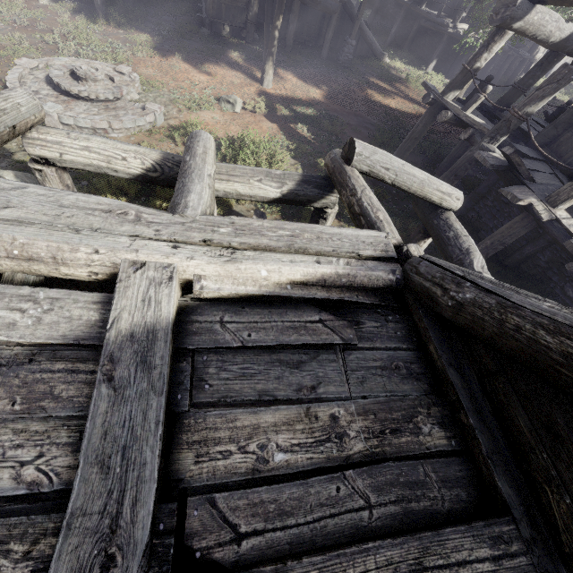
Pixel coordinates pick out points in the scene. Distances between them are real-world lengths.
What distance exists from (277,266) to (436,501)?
1.96m

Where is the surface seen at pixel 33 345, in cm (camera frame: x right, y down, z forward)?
(-161, 37, 182)

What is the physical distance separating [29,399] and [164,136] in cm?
953

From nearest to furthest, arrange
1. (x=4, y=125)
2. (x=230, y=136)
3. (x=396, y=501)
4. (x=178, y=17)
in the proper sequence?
1. (x=396, y=501)
2. (x=4, y=125)
3. (x=230, y=136)
4. (x=178, y=17)

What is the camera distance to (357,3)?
2347cm

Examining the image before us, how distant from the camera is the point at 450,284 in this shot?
2.28 metres

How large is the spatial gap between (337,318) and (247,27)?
19.5 m

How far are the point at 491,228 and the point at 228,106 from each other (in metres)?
10.3

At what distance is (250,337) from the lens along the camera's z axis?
2.17m

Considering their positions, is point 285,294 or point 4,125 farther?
point 4,125

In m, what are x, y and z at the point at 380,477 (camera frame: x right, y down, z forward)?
(0.59, 1.21, 1.81)

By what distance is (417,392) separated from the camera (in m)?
2.33

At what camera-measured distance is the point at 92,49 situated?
11.3 meters

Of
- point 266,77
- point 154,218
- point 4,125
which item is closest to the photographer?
point 154,218

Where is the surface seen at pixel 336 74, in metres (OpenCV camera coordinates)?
(2.81, -11.99, 16.22)

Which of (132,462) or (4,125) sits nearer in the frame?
(132,462)

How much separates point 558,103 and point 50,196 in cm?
3664

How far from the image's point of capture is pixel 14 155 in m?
7.20

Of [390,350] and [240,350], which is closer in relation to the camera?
[240,350]

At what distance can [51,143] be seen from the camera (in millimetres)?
3828

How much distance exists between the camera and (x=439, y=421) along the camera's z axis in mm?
2199

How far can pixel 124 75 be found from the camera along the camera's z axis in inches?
400

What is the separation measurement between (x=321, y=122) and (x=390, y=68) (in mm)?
12063
